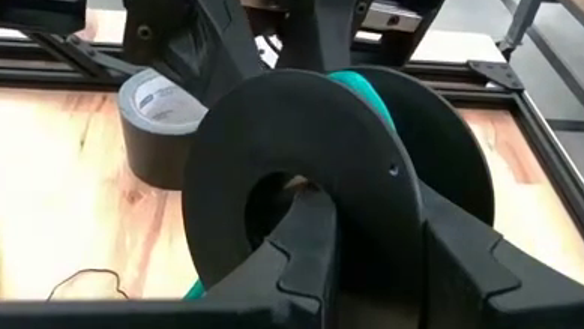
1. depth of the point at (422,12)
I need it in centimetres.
The depth is 22.1 cm.
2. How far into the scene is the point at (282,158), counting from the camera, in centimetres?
Depth: 10.0 cm.
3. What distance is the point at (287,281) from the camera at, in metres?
Somewhere near 0.063 m.
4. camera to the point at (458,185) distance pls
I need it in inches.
It's about 4.4 in away.
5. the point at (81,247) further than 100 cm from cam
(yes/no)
No
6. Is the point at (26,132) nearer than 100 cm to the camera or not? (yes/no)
Yes
